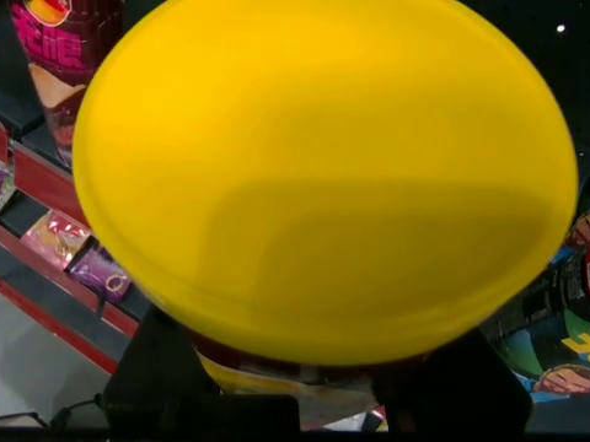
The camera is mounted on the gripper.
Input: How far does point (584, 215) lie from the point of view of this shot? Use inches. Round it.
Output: 13 inches.
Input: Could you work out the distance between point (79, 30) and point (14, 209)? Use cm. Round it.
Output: 65 centimetres.
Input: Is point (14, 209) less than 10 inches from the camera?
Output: No.
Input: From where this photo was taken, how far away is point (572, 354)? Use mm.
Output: 223 millimetres.
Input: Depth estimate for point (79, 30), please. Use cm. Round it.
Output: 25 centimetres.
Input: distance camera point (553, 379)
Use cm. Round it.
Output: 24 centimetres.
